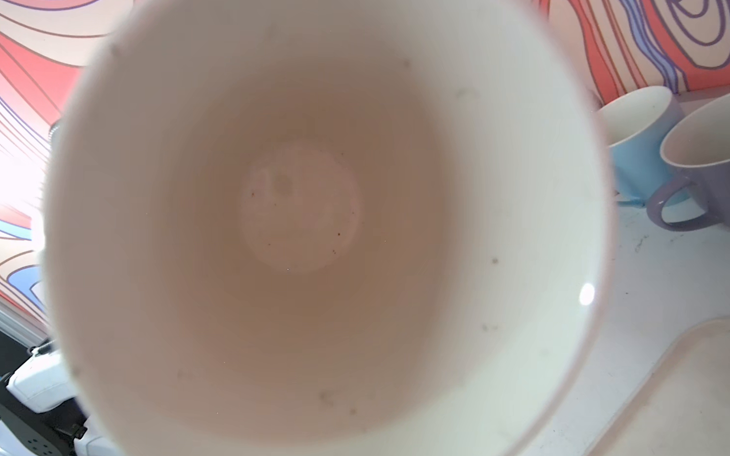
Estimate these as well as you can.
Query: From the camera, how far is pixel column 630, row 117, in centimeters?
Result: Roughly 41.0 cm.
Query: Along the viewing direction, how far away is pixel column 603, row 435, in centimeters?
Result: Maybe 31.0 cm.
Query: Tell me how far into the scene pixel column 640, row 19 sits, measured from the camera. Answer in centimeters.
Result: It's roughly 52.1 cm from the lens.
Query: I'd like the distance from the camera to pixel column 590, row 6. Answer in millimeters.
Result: Roughly 552 mm from the viewpoint.
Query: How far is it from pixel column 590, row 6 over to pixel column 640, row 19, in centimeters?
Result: ~6.6 cm
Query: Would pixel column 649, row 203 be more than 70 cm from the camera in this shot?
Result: No
